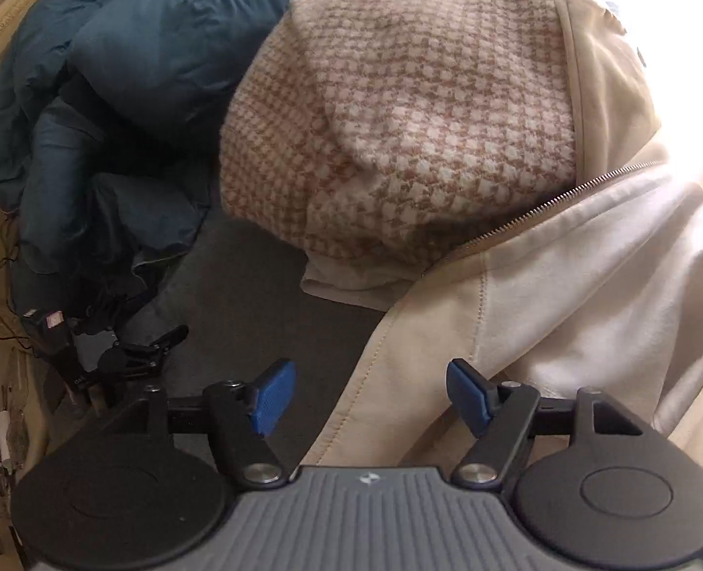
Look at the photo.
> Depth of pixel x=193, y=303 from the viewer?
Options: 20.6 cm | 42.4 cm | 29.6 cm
42.4 cm
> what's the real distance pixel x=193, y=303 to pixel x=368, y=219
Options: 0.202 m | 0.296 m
0.296 m
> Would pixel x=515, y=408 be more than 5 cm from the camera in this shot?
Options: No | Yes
Yes
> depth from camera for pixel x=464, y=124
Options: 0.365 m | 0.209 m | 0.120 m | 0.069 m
0.209 m
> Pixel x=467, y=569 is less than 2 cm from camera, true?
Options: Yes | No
No
